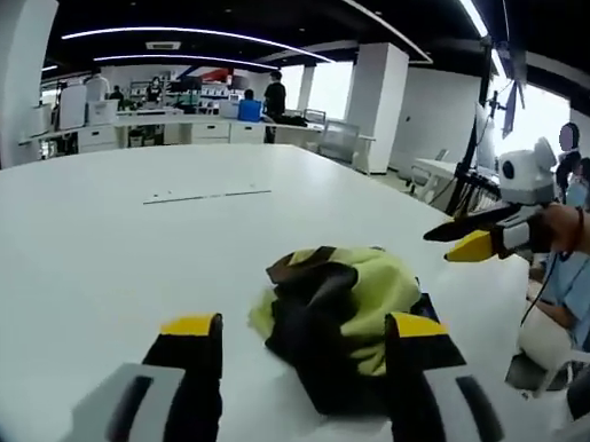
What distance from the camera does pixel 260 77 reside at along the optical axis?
5.894 meters

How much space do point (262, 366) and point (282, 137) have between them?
3.682m

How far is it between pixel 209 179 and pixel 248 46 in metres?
6.572

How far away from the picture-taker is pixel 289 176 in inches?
27.56

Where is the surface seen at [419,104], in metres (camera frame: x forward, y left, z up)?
(4.227, -2.657, 2.472)

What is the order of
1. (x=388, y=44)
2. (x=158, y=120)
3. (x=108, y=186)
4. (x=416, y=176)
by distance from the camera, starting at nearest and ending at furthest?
(x=108, y=186)
(x=158, y=120)
(x=416, y=176)
(x=388, y=44)

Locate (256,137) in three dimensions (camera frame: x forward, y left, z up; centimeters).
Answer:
(246.2, 42.0, 88.7)

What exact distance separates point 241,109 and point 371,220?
2422mm

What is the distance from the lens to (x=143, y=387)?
0.051m

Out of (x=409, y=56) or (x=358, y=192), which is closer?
(x=358, y=192)

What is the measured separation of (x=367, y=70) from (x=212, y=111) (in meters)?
3.491

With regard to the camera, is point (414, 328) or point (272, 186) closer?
point (414, 328)

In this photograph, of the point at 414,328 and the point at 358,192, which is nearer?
the point at 414,328

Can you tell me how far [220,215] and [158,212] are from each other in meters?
0.120

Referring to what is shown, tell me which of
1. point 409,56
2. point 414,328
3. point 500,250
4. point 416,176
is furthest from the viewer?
point 409,56

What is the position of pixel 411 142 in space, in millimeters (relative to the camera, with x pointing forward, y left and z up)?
(4567, -2505, 1677)

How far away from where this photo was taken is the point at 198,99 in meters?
4.782

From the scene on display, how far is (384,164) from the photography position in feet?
14.932

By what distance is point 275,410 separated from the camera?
0.484 feet

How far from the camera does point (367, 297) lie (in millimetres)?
185

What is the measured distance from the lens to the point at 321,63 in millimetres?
5550

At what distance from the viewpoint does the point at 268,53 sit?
5664 mm
